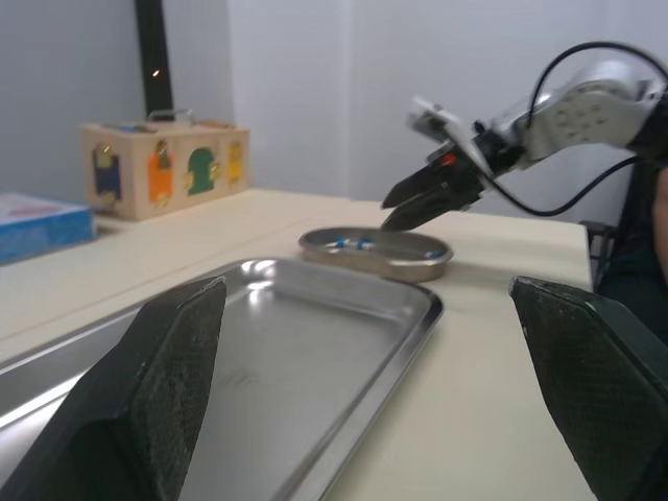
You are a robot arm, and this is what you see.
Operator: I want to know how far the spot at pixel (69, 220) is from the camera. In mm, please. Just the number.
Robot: 522
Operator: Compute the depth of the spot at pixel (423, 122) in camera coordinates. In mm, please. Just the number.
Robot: 371
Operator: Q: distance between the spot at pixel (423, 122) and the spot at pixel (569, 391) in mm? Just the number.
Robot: 328
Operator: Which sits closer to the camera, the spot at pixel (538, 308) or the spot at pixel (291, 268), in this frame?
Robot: spot at pixel (538, 308)
